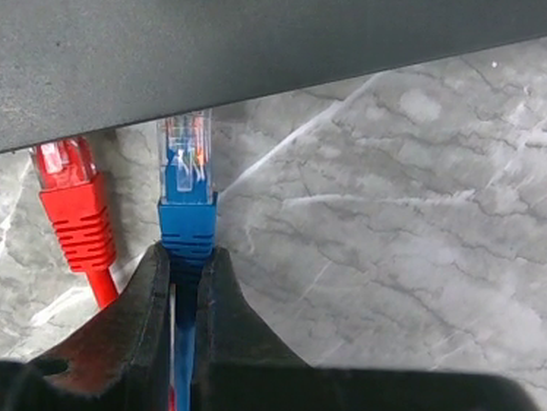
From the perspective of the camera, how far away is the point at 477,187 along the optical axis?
149 mm

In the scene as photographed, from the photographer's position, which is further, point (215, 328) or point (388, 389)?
point (215, 328)

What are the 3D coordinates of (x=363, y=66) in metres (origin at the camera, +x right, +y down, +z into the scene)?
(0.017, -0.027, 0.114)

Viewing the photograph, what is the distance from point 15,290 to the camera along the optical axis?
15.0cm

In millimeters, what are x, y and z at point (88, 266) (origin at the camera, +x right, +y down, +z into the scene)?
(-46, 15, 140)

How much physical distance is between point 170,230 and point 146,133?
0.082ft

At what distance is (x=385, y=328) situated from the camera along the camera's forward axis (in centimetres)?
16.0

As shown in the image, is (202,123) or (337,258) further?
(337,258)

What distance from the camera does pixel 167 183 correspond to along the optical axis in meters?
0.130

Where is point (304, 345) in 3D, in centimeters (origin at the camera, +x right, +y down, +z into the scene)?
(0.8, 3.8, 16.0)

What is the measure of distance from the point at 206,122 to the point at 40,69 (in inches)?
1.45

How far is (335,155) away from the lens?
14.4 centimetres

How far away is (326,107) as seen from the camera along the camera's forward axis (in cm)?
14.0

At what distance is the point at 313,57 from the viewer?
0.112m

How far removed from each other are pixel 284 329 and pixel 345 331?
1.7cm

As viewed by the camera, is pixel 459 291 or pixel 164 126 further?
pixel 459 291

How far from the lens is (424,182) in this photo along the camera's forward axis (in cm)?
14.8

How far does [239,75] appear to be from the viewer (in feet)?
0.365

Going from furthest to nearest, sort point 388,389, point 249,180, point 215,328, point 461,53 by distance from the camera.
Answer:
point 249,180 > point 461,53 > point 215,328 > point 388,389

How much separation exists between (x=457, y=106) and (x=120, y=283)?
96 mm

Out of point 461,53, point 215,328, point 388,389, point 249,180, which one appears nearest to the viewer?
point 388,389

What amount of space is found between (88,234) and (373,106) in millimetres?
75
